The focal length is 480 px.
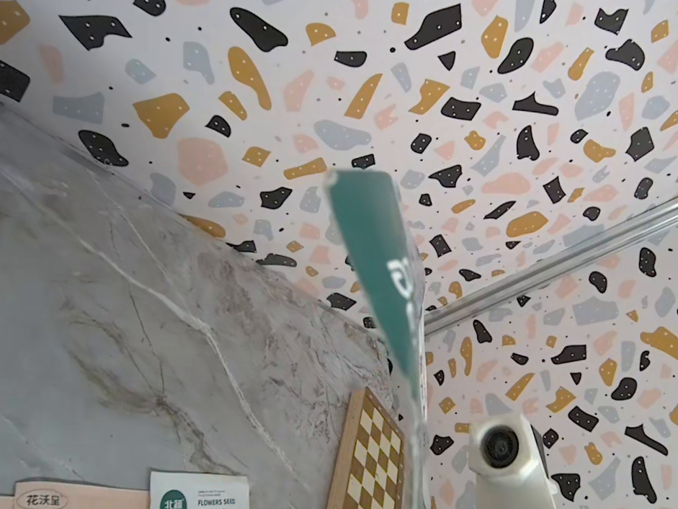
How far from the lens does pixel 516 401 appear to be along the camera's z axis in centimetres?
75.3

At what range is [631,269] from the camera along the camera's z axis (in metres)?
0.729

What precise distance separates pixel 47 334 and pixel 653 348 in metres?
0.746

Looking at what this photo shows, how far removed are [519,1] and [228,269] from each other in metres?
0.415

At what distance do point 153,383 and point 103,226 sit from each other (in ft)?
0.468

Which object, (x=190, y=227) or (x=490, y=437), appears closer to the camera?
(x=490, y=437)

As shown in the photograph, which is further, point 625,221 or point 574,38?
point 625,221

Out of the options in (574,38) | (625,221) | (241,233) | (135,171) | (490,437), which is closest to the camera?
(490,437)

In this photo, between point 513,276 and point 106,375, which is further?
point 513,276

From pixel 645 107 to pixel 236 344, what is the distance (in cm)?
56.8

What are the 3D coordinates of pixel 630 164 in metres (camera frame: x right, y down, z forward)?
(0.420, -0.123, 0.647)

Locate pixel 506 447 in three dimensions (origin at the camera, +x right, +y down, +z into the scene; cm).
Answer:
(8.6, 9.3, 23.2)

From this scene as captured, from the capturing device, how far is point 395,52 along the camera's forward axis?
1.597 feet

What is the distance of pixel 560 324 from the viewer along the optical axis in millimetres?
759

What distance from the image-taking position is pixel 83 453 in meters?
0.389

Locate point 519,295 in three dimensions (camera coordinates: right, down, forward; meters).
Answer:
(0.324, 0.069, 0.820)

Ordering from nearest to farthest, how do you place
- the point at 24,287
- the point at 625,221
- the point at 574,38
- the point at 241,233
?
the point at 24,287
the point at 574,38
the point at 241,233
the point at 625,221

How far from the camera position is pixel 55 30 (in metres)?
0.445

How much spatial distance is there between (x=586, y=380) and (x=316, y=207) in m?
0.485

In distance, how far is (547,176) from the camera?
0.649m

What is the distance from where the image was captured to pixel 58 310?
0.423m

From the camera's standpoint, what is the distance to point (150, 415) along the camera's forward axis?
0.444m

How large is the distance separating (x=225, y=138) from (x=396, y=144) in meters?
0.185
